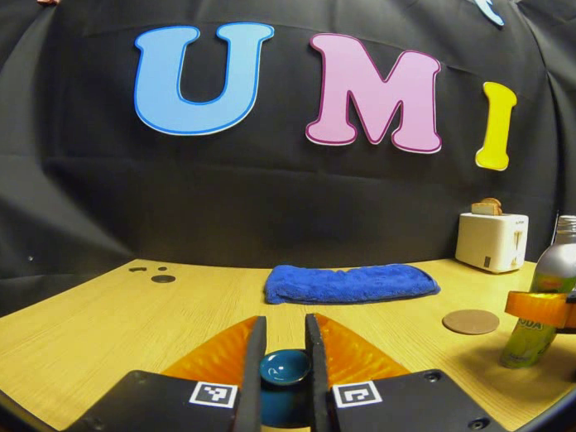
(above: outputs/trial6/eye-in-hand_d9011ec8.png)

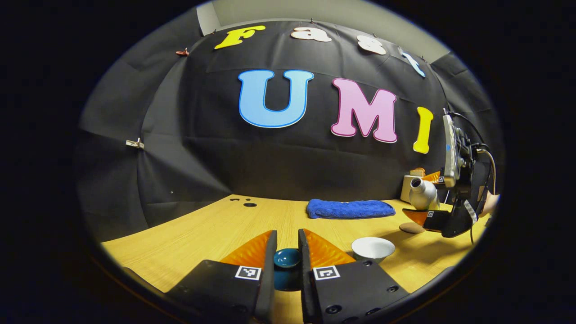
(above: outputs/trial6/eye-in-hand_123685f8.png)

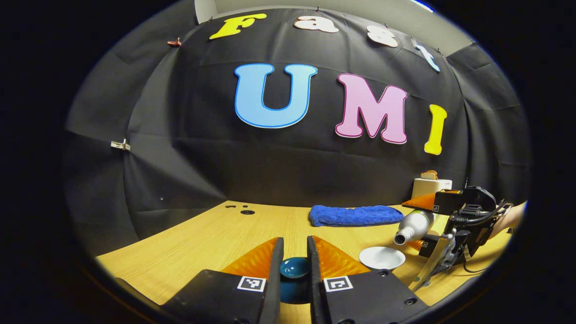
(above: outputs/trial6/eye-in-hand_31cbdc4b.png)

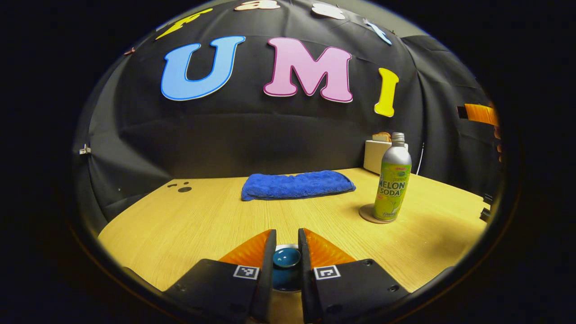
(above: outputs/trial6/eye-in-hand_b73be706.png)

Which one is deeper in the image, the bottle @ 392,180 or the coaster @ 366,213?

the coaster

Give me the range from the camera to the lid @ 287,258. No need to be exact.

4 in

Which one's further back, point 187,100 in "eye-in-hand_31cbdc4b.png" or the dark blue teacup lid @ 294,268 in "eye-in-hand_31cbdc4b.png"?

point 187,100 in "eye-in-hand_31cbdc4b.png"

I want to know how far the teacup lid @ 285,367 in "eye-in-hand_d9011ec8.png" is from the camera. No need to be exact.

4 in

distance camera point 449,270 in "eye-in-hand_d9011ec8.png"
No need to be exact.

23 in

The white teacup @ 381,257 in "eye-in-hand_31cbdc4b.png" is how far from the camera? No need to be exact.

7 in

